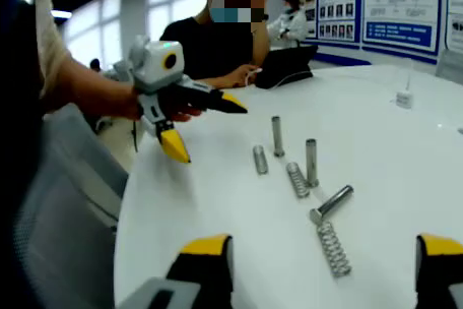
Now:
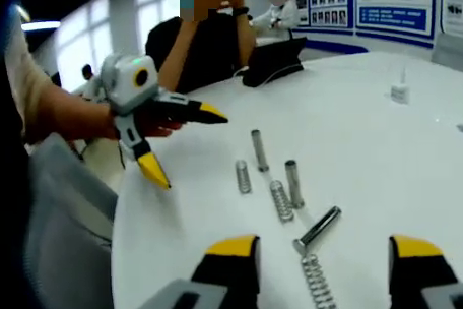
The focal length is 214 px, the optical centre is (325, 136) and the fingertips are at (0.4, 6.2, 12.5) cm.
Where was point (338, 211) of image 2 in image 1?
[351, 189]
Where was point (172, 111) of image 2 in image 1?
[194, 97]
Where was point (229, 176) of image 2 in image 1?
[247, 159]
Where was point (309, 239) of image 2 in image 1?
[325, 210]
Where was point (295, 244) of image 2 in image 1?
[312, 214]
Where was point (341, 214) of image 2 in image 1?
[354, 192]
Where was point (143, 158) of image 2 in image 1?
[166, 133]
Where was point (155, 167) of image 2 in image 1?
[178, 142]
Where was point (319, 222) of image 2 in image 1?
[334, 195]
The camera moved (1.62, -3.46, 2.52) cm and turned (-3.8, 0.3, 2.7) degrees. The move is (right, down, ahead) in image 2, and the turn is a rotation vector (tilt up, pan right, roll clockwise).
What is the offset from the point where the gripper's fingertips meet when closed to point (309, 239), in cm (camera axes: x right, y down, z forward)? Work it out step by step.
Match in image 1: (325, 210)
Lens distortion: too large to triangulate
Estimated depth ≈ 17.4 cm
Right of the camera ≈ -1.4 cm
Down from the camera ≈ 9.1 cm
Offset = (right, down, depth) - fingertips = (-1.4, 9.1, 17.4) - (0.4, 6.2, 12.5) = (-1.8, 2.9, 4.9) cm
If I closed now, would that point be between the fingertips? no
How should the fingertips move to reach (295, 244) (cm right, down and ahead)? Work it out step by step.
Match in image 1: (312, 214)
Lens distortion: too large to triangulate
Estimated depth ≈ 17.3 cm
Right of the camera ≈ -2.6 cm
Down from the camera ≈ 9.6 cm
Offset = (right, down, depth) - fingertips = (-2.6, 9.6, 17.3) - (0.4, 6.2, 12.5) = (-3.0, 3.4, 4.8) cm
If I closed now, would that point be between the fingertips? no
